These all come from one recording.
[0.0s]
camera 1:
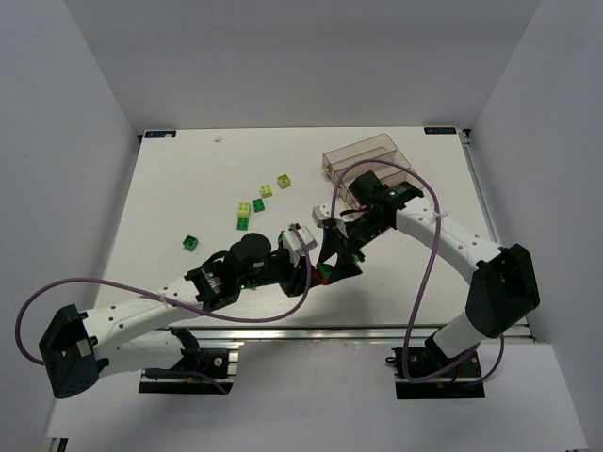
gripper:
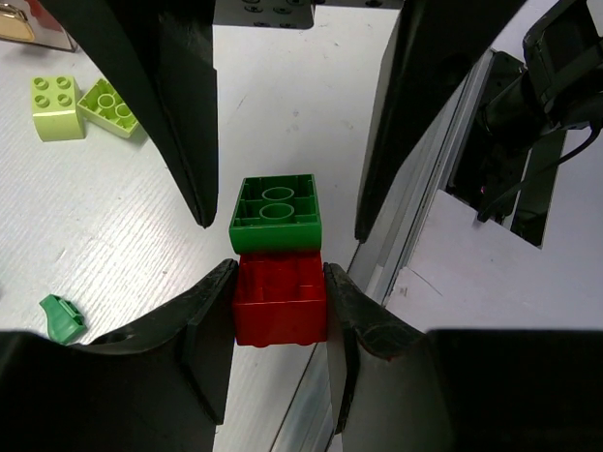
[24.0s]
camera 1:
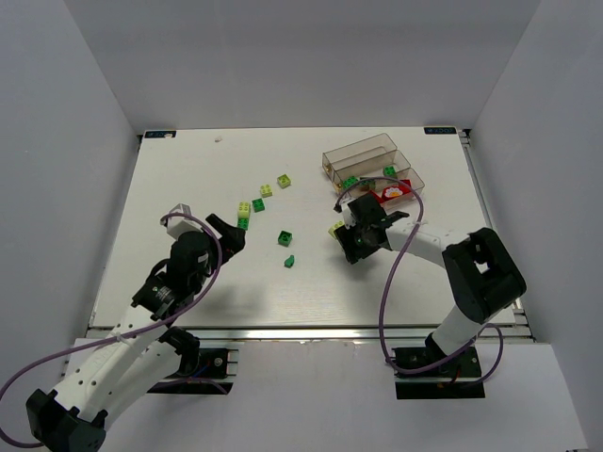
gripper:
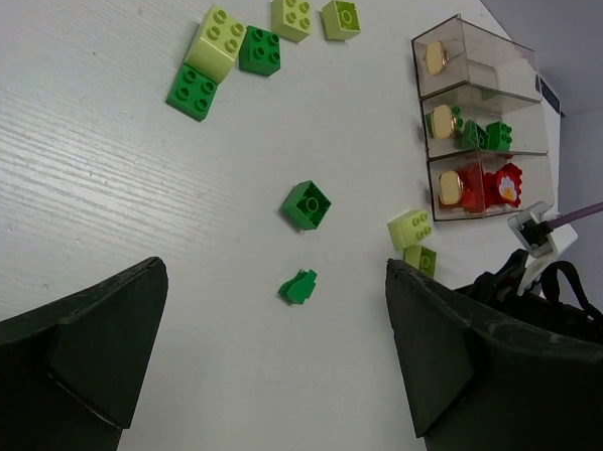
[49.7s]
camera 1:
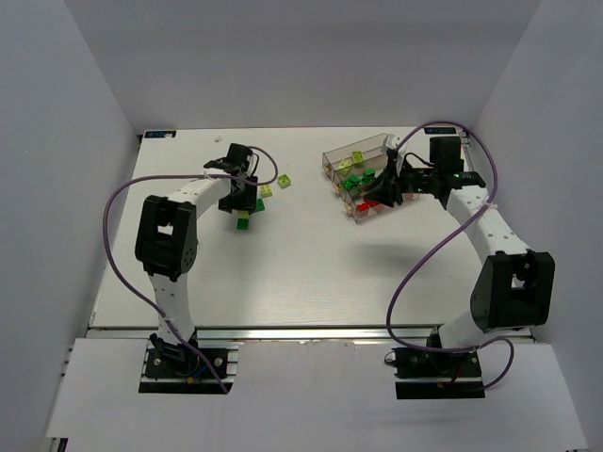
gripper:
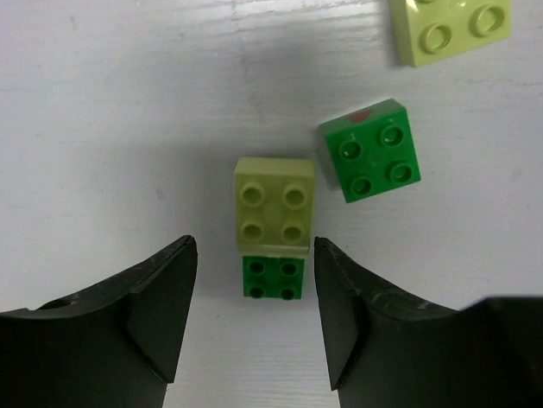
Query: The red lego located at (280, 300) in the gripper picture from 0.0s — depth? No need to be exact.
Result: 13 centimeters
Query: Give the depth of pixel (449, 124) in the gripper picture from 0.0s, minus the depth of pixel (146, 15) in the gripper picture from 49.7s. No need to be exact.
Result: 28 centimeters
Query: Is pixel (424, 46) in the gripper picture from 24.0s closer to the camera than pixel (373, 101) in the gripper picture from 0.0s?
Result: No
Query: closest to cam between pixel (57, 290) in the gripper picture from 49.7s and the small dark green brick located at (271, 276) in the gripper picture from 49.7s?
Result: The small dark green brick located at (271, 276) in the gripper picture from 49.7s
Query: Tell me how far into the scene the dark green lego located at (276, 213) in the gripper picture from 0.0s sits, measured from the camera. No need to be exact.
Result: 15 centimeters
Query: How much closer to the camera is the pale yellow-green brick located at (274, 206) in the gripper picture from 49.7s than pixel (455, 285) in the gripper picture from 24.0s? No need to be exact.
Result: 39 centimeters
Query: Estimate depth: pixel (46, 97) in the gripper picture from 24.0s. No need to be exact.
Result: 25 centimeters
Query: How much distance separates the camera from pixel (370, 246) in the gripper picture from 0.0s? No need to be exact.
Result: 35 centimeters
